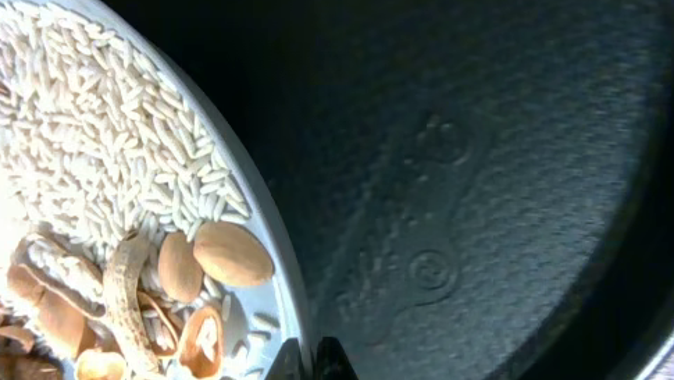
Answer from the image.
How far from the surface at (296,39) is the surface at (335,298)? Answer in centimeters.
About 8.5 cm.
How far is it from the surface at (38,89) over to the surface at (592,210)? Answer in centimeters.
About 15.7 cm.
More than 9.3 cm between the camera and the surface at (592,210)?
Yes.
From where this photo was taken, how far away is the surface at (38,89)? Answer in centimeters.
About 11.3 cm.
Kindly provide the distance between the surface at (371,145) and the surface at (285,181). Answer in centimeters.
About 3.0 cm.
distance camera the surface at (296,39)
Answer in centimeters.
About 13.8 cm.
